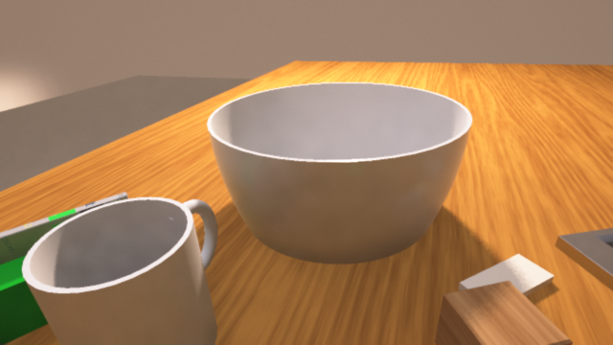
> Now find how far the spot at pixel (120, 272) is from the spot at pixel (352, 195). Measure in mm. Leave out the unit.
172
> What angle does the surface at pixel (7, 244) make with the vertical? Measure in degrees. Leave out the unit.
22
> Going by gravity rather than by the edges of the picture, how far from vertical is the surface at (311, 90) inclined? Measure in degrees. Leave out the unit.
2
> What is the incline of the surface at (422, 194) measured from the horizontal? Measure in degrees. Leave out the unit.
82
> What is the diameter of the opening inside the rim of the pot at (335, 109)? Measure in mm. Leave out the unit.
238
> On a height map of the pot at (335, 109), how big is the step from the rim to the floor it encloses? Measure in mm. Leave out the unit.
98
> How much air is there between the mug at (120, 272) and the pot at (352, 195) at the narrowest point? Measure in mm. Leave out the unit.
27
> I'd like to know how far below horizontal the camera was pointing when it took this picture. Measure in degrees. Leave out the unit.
26
